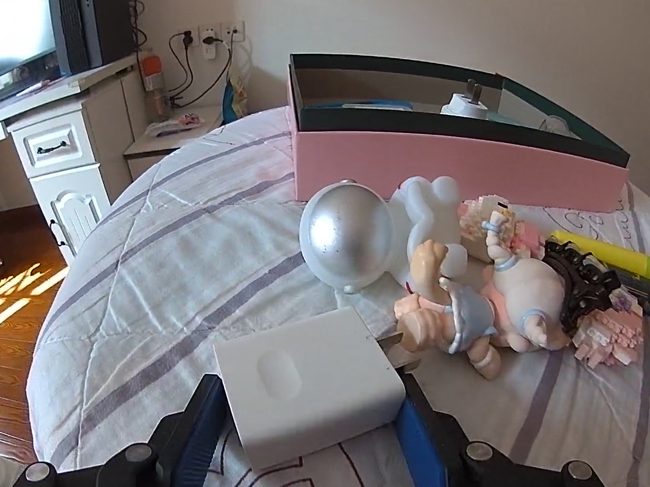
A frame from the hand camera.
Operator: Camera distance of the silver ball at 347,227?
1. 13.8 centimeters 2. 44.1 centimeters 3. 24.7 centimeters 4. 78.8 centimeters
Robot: 1.
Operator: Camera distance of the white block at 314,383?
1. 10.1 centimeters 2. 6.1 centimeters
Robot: 1.
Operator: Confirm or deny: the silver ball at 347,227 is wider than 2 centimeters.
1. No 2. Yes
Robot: 2.
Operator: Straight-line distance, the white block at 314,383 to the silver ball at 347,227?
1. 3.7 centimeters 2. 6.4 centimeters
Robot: 2.
